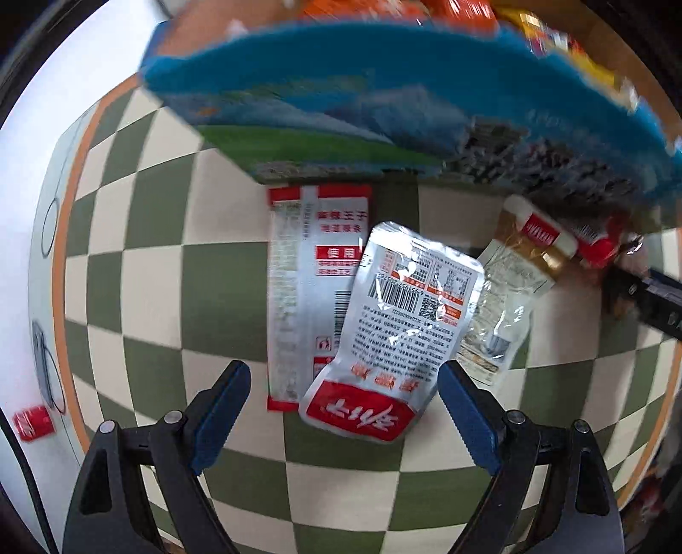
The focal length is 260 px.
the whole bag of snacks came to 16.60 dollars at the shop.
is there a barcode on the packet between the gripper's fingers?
yes, there's a barcode printed on it.

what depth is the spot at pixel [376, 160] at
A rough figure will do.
Roughly 110 mm

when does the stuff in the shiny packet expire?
can't tell from the photo

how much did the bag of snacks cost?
it cost 16.60 dollars.

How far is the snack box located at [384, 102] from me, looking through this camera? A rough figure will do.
Roughly 67 mm

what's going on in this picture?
a gripper is reaching over a checkered surface with some snack-style packets on it and a blue box of packaged items behind them.

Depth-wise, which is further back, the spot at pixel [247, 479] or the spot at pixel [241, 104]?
The spot at pixel [247, 479]

